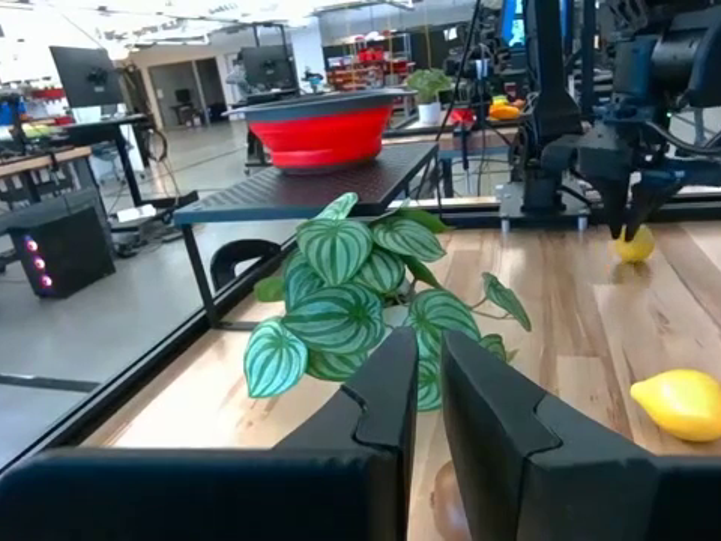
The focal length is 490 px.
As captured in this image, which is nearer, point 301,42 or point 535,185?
point 535,185

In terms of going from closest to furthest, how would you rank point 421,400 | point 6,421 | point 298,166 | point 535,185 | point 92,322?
point 421,400 → point 298,166 → point 535,185 → point 6,421 → point 92,322

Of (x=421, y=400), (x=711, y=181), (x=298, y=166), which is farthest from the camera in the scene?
(x=298, y=166)

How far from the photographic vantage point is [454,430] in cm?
8.9

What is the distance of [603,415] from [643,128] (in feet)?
0.915

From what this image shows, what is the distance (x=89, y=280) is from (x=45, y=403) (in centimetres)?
160.6

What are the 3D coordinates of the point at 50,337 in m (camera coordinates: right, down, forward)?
(-1.752, 0.379, 2.814)

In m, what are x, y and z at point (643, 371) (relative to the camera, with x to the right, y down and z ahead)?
(0.226, 0.081, 0.374)

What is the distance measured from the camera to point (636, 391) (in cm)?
32.6

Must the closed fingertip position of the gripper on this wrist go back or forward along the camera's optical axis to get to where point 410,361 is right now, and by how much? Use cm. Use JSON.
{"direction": "back", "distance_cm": 2.1}

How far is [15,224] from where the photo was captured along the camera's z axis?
3222 mm

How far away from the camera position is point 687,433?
0.962 feet

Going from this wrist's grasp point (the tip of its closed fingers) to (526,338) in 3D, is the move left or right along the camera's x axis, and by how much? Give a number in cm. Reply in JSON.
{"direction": "right", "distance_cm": 14.1}

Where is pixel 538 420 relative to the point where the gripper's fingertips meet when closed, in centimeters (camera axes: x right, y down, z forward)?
(0.9, 0.0, -4.4)

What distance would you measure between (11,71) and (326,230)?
442.4cm

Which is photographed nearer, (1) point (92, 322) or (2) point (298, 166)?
(2) point (298, 166)

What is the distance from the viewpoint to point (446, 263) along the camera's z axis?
67.4 cm

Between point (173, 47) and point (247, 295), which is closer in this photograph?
point (247, 295)

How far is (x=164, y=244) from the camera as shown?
422.6 centimetres

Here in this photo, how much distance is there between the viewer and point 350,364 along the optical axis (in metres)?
0.388

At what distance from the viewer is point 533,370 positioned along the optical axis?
401 millimetres

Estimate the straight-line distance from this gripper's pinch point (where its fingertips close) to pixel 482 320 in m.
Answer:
0.391

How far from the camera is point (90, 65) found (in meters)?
3.582

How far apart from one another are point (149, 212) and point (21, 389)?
6.818ft

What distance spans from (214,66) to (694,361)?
484.8cm

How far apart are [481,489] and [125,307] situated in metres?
3.331

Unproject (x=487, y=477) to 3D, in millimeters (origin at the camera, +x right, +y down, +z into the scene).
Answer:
(19, 31, 71)
